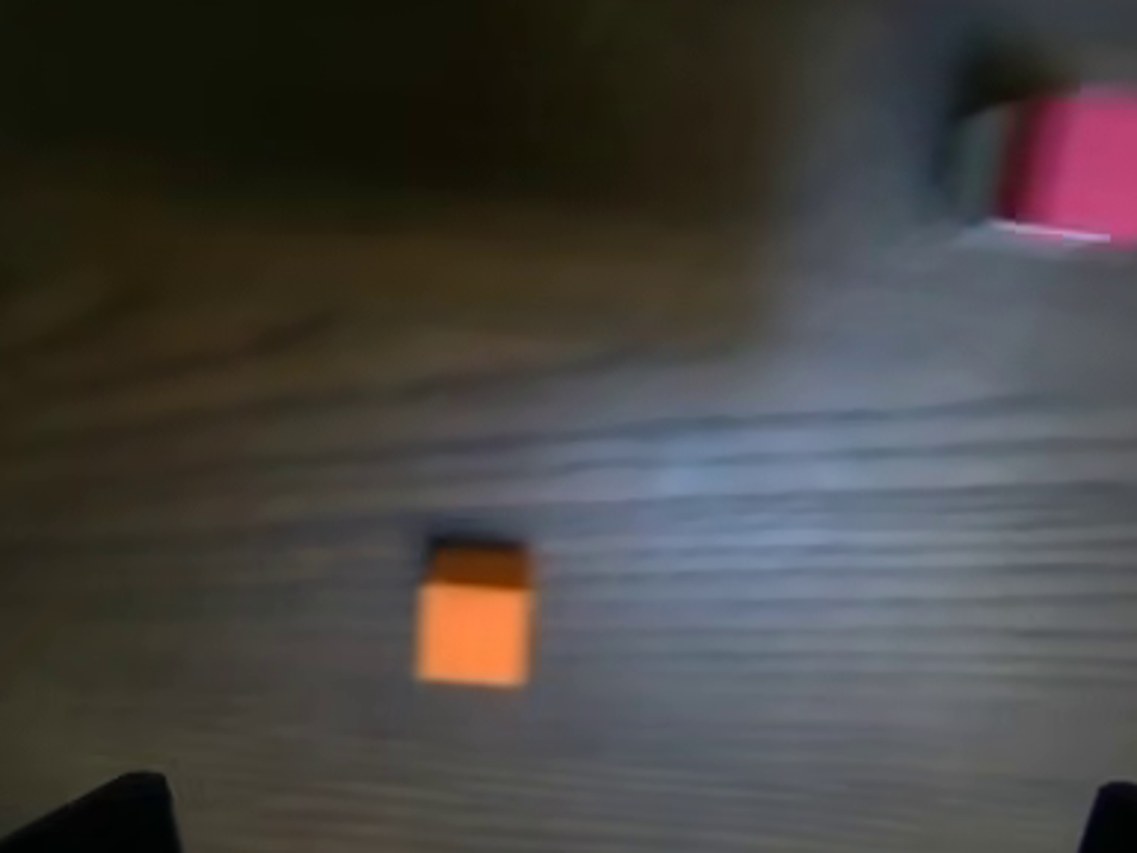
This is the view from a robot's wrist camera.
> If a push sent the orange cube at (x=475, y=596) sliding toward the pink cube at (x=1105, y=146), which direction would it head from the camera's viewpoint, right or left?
Right
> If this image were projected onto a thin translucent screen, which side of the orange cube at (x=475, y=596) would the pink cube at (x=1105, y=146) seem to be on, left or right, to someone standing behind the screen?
Left
